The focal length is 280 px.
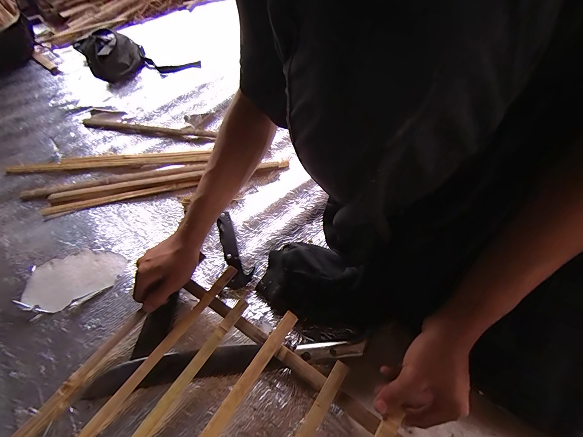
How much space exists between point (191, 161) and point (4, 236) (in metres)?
0.384

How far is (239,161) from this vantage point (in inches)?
17.35

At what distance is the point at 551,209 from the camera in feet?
0.888

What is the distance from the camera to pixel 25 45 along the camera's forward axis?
1.074m

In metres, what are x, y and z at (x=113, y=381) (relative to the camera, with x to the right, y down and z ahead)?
(-0.251, 0.229, 0.390)

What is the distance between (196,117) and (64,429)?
0.682 metres

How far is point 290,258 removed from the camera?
0.452m

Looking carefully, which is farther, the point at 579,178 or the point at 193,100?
the point at 193,100

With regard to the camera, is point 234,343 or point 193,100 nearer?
point 234,343

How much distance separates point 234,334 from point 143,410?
0.144 meters

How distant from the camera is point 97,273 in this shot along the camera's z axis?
482 mm

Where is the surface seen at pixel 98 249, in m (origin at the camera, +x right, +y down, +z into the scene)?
(-0.363, 0.058, 0.521)

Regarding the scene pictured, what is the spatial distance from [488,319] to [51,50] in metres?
1.617

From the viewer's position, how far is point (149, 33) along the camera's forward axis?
117.4cm

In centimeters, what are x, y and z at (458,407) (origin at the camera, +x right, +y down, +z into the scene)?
(17.6, 20.0, 29.3)

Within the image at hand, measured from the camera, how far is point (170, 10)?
1271 millimetres

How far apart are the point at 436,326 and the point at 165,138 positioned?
0.736 metres

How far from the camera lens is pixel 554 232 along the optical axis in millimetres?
268

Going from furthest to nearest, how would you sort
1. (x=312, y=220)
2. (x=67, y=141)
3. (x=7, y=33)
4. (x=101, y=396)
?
(x=7, y=33) > (x=67, y=141) > (x=312, y=220) > (x=101, y=396)

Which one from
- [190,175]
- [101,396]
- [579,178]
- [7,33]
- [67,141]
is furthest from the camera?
[7,33]

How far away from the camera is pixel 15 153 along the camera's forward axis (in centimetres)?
66.4

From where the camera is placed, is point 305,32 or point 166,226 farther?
point 166,226

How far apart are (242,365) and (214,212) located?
23.0 centimetres
